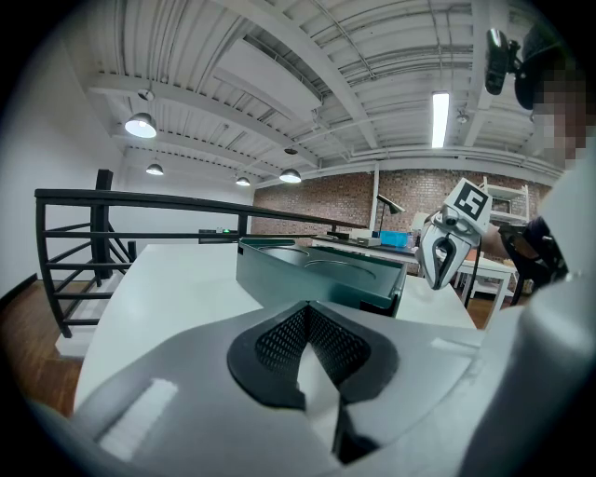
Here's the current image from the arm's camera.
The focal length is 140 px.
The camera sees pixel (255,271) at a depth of 0.2 m.
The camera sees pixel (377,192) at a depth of 2.7 m.
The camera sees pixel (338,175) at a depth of 3.4 m.
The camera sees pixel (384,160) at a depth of 2.5 m.
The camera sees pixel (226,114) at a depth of 1.7 m.
